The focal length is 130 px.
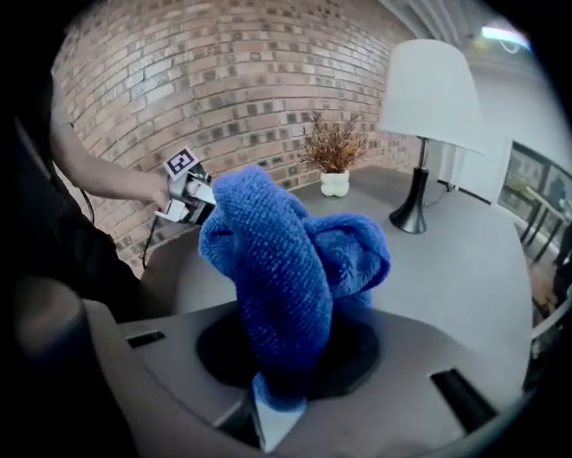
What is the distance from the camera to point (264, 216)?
5.8 cm

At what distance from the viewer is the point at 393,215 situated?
0.288 m

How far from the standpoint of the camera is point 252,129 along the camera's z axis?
1.589ft

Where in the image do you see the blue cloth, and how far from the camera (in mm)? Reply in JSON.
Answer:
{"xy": [286, 269], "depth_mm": 57}

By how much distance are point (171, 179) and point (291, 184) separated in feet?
1.799

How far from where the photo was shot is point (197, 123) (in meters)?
0.386

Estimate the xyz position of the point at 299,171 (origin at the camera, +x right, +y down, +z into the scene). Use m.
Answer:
(0.067, -0.285, 0.663)

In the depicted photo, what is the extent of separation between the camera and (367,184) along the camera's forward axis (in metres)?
0.491

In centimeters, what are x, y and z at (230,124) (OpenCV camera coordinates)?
(-22.7, -40.8, 44.1)

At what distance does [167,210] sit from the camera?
226mm

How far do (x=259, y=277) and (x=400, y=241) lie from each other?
30.4cm

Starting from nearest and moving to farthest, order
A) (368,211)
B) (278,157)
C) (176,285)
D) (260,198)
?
1. (260,198)
2. (176,285)
3. (368,211)
4. (278,157)

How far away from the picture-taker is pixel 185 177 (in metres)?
0.219

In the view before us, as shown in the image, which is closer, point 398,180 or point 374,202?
point 374,202

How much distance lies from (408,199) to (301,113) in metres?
0.583

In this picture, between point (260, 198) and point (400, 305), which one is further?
point (400, 305)

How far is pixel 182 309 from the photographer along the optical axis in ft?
0.632

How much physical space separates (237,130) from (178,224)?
0.491m
